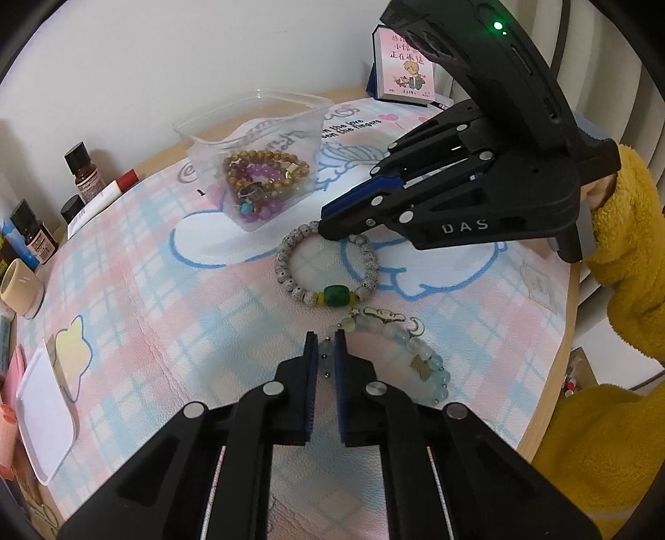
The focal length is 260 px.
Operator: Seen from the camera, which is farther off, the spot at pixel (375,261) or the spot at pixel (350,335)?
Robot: The spot at pixel (375,261)
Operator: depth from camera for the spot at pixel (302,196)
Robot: About 19.5 cm
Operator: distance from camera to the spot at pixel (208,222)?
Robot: About 17.7 cm
